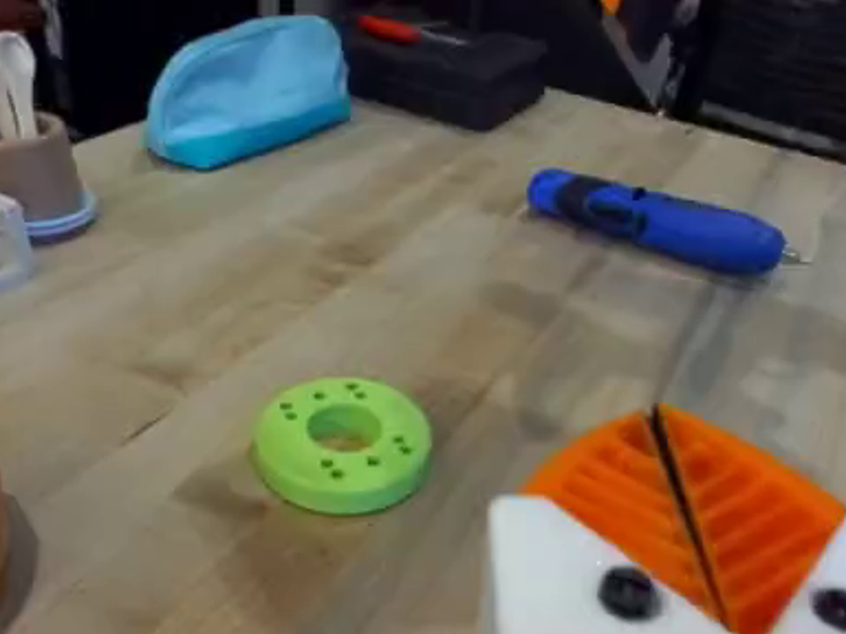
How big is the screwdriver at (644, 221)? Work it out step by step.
Actual span: about 20.3 cm
Opposite edges: (528, 193), (783, 255)
Apparent span = sqrt((783 - 528)^2 + (255 - 193)^2) = 262 px
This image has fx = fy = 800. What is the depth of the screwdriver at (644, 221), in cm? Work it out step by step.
Distance = focal length * actual span / apparent span = 800 * 20.3 / 262 = 62.0 cm
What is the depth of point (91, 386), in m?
0.439
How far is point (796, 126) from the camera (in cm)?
163.0
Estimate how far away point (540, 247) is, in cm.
62.8
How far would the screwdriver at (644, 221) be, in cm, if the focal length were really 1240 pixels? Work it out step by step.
Distance = focal length * actual span / apparent span = 1240 * 20.3 / 262 = 96.1 cm
